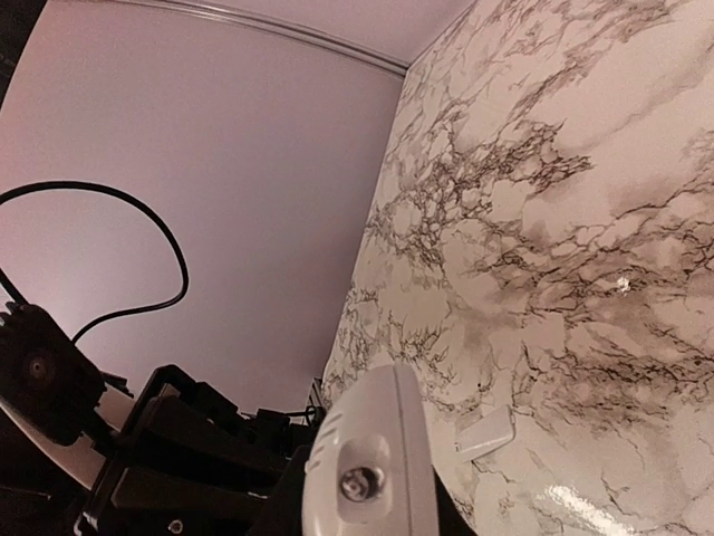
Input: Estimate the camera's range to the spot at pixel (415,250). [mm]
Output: 484 mm
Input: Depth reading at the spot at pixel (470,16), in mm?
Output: 477 mm
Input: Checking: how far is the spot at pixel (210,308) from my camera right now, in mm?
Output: 757 mm
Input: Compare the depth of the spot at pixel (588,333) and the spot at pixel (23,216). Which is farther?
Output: the spot at pixel (23,216)
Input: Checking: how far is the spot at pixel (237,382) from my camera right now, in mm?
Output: 783 mm
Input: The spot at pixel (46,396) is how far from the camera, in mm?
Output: 100 mm
